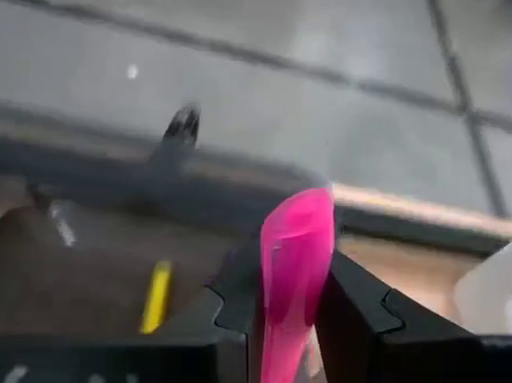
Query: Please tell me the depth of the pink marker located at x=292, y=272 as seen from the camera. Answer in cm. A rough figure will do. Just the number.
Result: 8
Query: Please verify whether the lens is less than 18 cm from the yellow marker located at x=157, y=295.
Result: No.
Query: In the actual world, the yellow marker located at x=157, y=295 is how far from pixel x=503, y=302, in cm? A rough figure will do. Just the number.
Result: 21
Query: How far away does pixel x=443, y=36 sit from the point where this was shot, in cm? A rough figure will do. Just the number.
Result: 206
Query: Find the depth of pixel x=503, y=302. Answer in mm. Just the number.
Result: 226
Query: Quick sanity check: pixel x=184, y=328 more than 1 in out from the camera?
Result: Yes.
